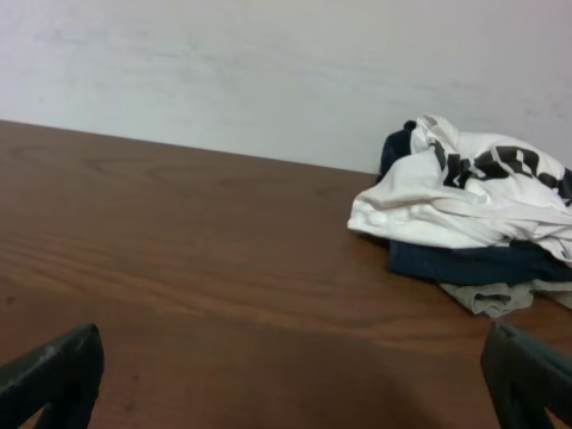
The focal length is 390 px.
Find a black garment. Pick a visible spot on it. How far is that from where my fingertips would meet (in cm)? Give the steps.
Where the fingertips would meet: pixel (288, 355), depth ≈ 9.5 cm
Black garment: pixel (516, 263), depth ≈ 35.9 cm
Ahead = object depth - fingertip depth = 35.9 - 9.5 = 26.4 cm
Right of the fingertips ≈ 21.2 cm
Down from the fingertips ≈ 1.3 cm
Total distance = √(ahead² + right² + down²) = √(26.4² + 21.2² + 1.3²) = 33.9 cm
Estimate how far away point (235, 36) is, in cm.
53.9
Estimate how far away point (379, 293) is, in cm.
37.4
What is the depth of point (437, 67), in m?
0.530
